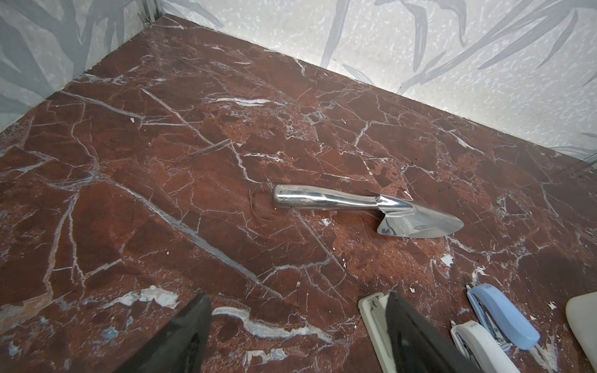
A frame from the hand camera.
**To aim at the small blue stapler, where should the TCP go, across and up or down, in centimeters? No need to be exact. Number only. Use signs: + is right and up.**
[23, -14]

**Determine the axial distance between the fingertips and the polished steel trowel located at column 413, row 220. In centimeters, please. No need to be exact. Number only.**
17

**How big is the sideways gap from the hand to the polished steel trowel, and which way, in centimeters? No need to be exact. Number only. Count right as positive.**
16

**If I'm looking through this camera, how far away is the small blue stapler, in centimeters? No need to be exact. Number only.**
22

